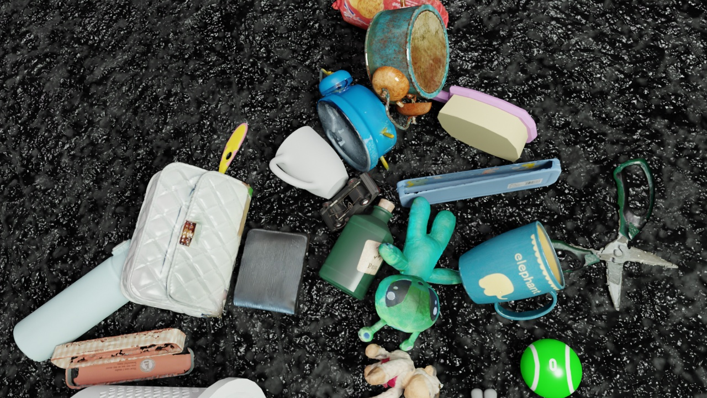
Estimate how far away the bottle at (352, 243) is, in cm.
66.4
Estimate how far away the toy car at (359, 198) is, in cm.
69.4
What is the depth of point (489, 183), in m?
0.647
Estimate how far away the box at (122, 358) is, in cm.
68.2
